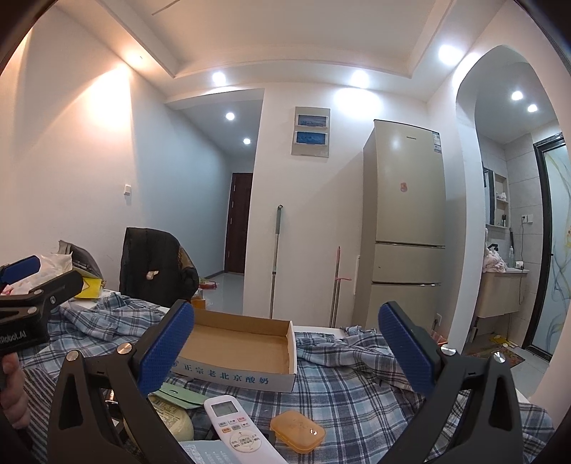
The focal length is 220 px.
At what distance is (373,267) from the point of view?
1.238m

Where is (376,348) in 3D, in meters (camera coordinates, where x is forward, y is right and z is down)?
(0.333, 0.165, 0.197)

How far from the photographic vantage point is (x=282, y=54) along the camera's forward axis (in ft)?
4.757

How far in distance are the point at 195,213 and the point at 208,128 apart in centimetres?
134.5

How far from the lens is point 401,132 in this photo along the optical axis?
1184mm

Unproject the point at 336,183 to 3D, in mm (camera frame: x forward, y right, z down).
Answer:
(1728, 426, -451)

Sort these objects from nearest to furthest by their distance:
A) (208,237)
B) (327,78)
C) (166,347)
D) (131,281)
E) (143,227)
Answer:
(166,347)
(131,281)
(327,78)
(143,227)
(208,237)

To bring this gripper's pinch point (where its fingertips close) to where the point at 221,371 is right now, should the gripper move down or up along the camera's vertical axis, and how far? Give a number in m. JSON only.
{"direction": "down", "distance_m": 0.146}

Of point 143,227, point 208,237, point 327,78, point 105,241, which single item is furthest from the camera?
point 208,237

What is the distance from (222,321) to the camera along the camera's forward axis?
0.433 m

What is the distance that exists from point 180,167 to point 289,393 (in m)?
2.987

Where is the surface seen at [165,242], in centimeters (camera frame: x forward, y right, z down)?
(143.6, -86.7, 2.8)

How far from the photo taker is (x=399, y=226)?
1.201m

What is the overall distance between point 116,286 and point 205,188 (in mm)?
2242

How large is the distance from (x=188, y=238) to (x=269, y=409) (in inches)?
124.86

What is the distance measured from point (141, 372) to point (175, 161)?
2.987 m

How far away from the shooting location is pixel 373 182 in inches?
53.28

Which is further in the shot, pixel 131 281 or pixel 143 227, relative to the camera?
pixel 143 227

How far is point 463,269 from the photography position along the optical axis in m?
1.194

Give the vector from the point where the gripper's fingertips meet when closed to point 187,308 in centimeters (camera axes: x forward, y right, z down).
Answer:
(-3.0, -5.0, -0.1)

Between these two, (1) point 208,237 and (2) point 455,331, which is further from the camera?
(1) point 208,237

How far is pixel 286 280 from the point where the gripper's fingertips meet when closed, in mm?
1662

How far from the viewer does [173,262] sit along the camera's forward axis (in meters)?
1.424

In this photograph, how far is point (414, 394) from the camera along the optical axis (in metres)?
0.208

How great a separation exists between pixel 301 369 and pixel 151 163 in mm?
2500

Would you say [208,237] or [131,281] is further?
[208,237]

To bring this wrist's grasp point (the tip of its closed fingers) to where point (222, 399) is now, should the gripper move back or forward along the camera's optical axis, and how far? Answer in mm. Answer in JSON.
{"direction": "forward", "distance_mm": 61}
